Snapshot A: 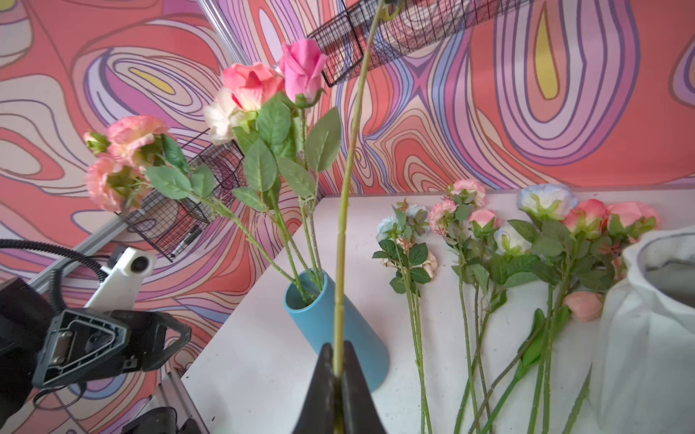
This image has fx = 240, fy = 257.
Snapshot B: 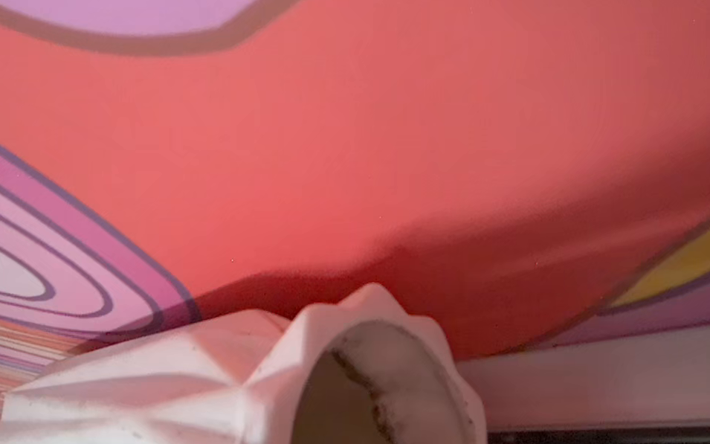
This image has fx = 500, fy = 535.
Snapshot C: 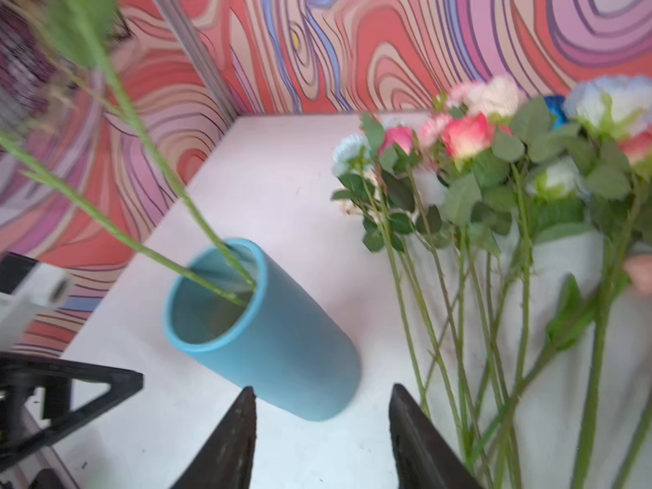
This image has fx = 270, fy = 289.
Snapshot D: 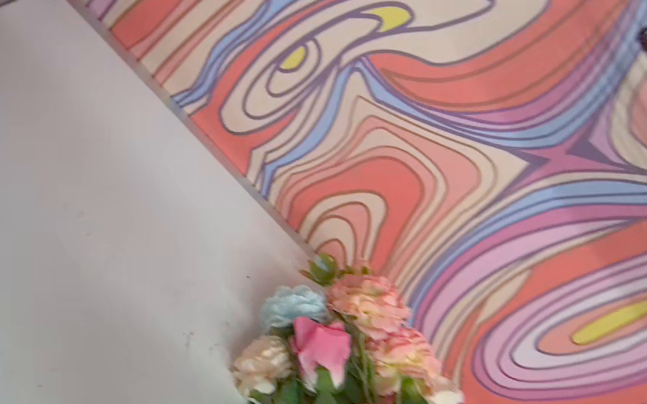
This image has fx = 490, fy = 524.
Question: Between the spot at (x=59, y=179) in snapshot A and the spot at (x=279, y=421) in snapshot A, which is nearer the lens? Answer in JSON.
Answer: {"answer": "spot at (x=279, y=421) in snapshot A"}

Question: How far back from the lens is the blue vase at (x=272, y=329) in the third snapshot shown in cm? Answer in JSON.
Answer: {"answer_cm": 16.4}

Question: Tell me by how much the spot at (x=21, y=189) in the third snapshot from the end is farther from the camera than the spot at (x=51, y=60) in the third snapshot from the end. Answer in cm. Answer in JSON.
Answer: {"answer_cm": 4.2}

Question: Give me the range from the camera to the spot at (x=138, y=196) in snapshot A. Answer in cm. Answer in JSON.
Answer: {"answer_cm": 38.5}

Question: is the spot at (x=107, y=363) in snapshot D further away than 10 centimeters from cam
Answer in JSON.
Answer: {"answer": true}

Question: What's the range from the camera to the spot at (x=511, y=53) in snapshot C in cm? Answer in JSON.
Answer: {"answer_cm": 43.5}

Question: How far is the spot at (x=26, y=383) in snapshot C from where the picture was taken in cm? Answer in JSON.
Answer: {"answer_cm": 17.6}

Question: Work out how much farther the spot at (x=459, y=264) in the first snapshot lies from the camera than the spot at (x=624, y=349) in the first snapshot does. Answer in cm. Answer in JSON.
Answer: {"answer_cm": 31.0}

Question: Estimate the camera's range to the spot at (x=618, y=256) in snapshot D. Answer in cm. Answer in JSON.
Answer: {"answer_cm": 58.7}

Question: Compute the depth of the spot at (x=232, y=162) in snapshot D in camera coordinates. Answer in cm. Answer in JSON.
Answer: {"answer_cm": 61.5}

